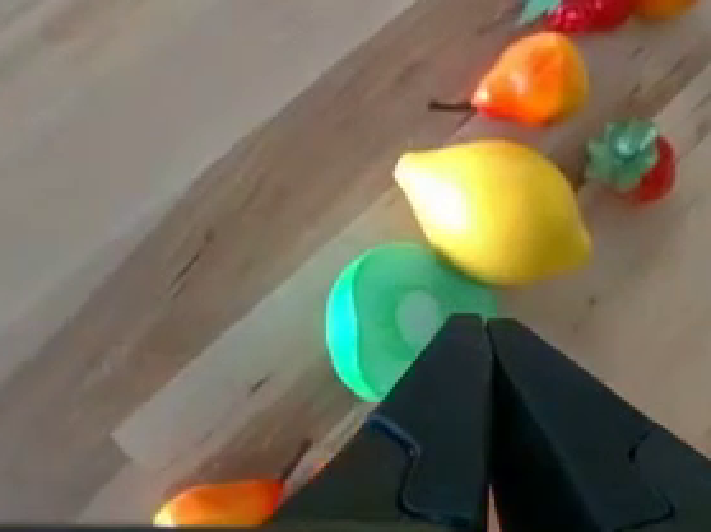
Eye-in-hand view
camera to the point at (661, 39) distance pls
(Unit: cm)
29.7 cm
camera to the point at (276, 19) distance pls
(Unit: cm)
27.7 cm
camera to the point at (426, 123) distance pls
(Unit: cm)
27.8 cm
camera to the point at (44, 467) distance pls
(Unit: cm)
24.3 cm
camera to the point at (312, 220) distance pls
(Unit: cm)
26.7 cm
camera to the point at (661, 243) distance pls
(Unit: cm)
28.2 cm
